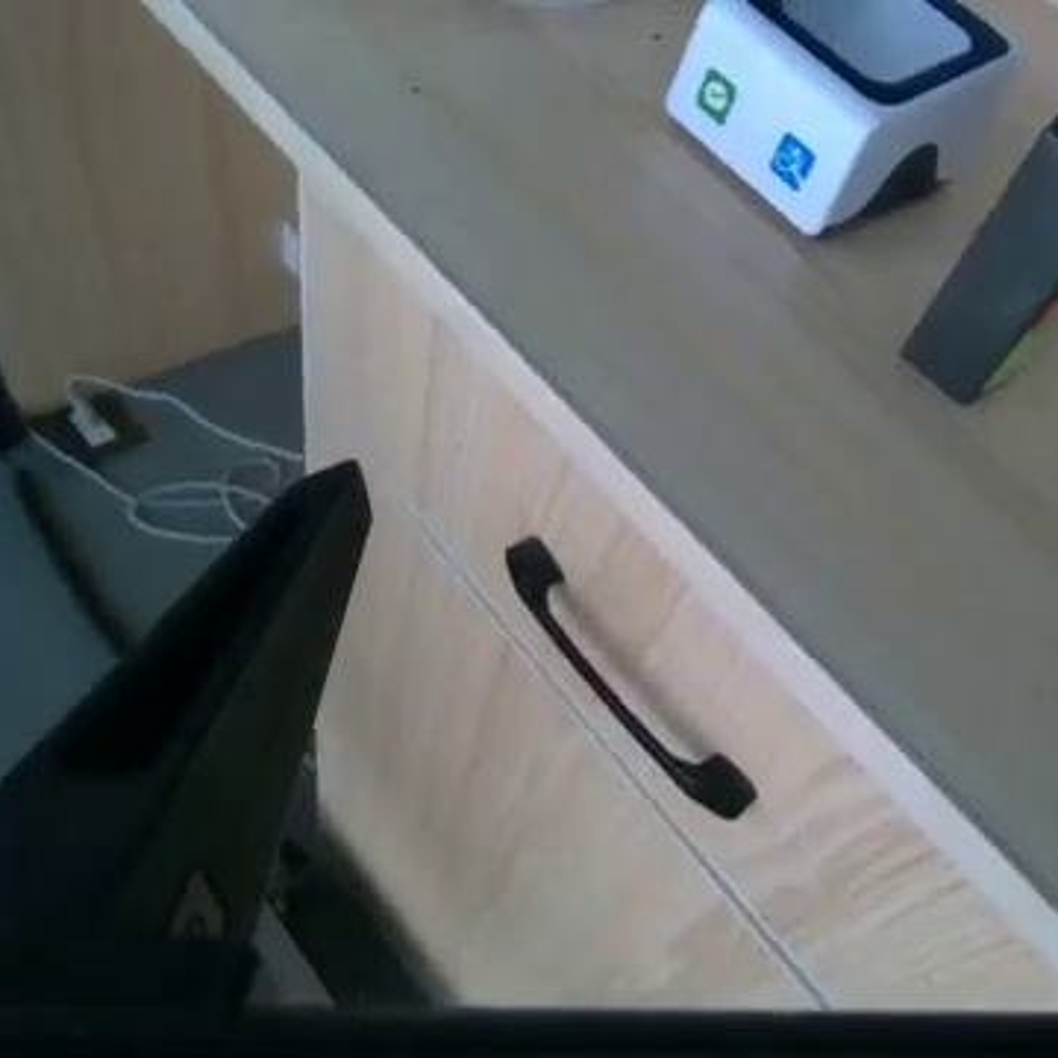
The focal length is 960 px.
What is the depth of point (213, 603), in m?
0.091
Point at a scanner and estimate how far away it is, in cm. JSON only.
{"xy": [841, 86], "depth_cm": 36.2}
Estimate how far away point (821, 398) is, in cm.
34.7
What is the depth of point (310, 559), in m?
0.101
